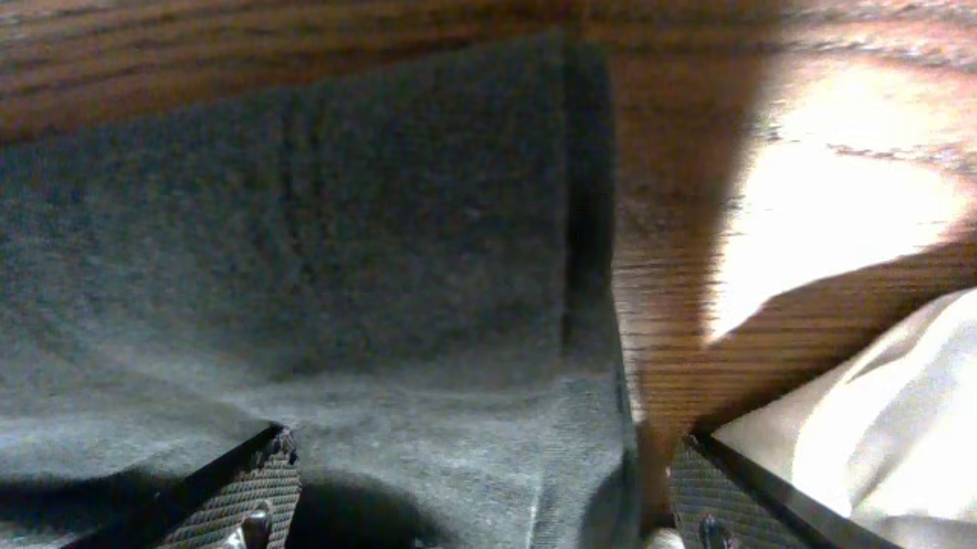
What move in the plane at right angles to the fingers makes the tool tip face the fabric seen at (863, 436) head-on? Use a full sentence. To line the gripper up with the fabric seen at (863, 436), it should move 6.0 cm right and 1.5 cm up.
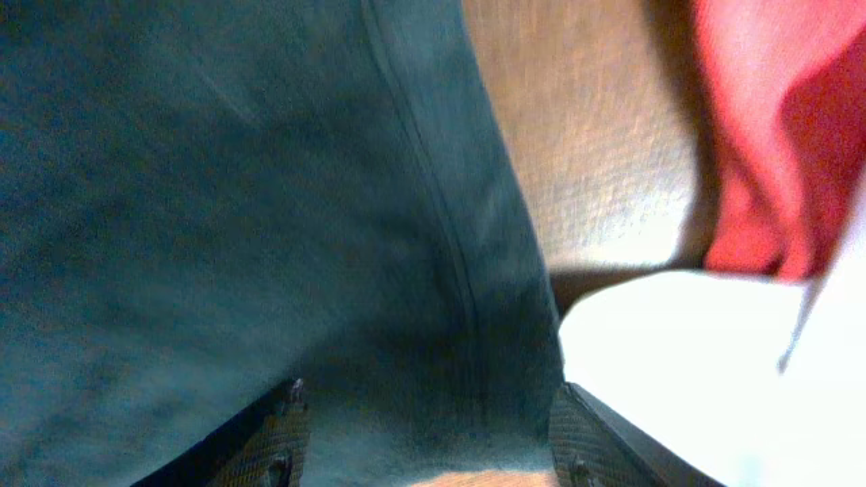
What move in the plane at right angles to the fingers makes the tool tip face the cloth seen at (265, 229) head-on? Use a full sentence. To line the gripper up with the cloth seen at (265, 229), it should move 4.9 cm left and 2.0 cm up.
